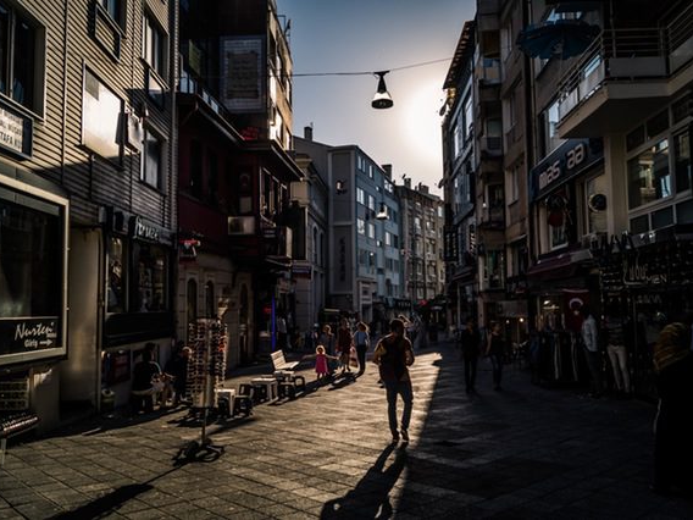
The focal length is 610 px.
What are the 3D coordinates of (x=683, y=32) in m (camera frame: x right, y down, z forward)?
(6.95, -4.69, 12.74)

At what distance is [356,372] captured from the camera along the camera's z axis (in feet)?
65.2

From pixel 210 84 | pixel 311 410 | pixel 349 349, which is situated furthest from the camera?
pixel 210 84

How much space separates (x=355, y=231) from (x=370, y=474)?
47836 millimetres

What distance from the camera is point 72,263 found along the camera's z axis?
40.7 ft

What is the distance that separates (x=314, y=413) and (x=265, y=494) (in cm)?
553

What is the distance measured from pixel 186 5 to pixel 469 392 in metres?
17.3

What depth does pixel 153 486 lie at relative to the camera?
6.73 meters

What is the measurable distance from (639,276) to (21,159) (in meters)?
11.5

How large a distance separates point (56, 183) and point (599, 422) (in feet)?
33.5

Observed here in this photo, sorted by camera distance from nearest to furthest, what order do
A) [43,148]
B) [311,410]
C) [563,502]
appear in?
[563,502] < [43,148] < [311,410]

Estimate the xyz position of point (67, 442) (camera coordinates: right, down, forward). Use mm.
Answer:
(-4258, 2785, 9268)

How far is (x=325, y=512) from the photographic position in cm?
586

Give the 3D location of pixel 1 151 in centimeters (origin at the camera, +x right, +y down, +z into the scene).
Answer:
(-513, -161, 902)

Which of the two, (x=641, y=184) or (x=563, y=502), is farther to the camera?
(x=641, y=184)

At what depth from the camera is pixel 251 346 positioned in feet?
82.6

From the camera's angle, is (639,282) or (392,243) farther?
(392,243)

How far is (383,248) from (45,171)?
186 ft

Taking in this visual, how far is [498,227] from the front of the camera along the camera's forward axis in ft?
91.6

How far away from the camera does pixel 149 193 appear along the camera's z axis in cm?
1566

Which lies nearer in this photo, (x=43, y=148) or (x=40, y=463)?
(x=40, y=463)

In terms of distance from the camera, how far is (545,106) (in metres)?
20.7

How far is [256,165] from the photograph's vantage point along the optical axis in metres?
22.7
